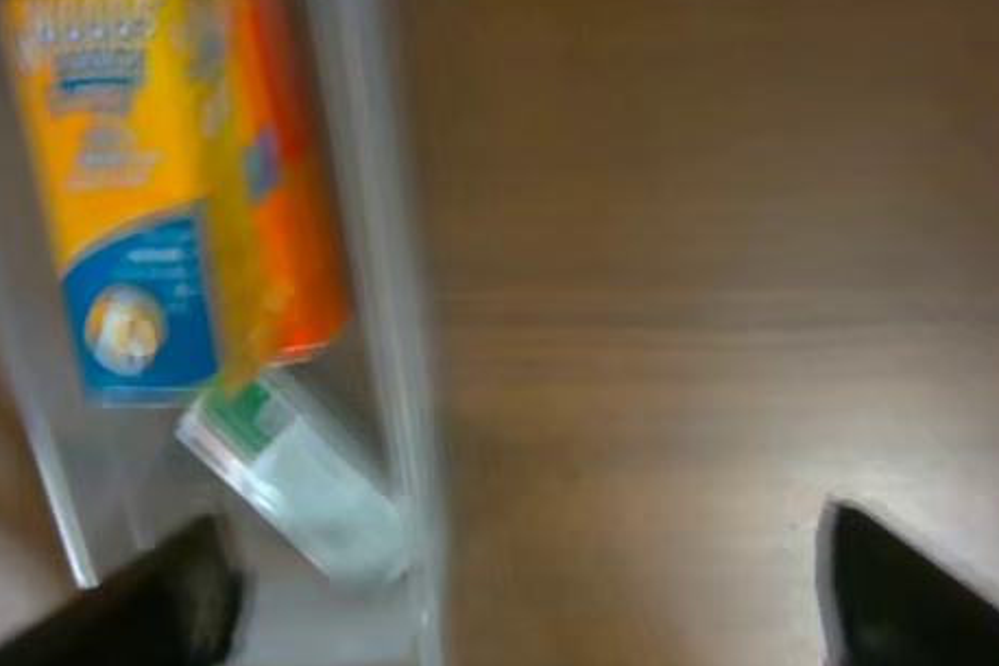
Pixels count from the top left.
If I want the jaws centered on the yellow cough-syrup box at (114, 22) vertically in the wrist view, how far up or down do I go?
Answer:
0.057 meters up
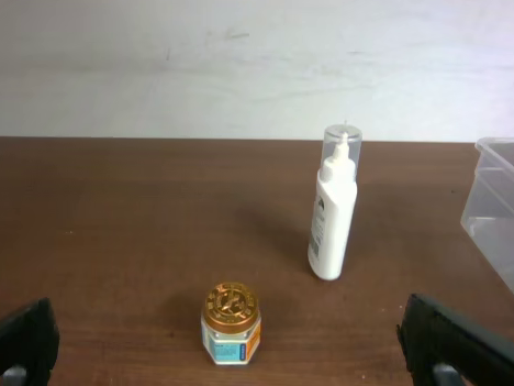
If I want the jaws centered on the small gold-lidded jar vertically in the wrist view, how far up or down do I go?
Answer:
0.119 meters down
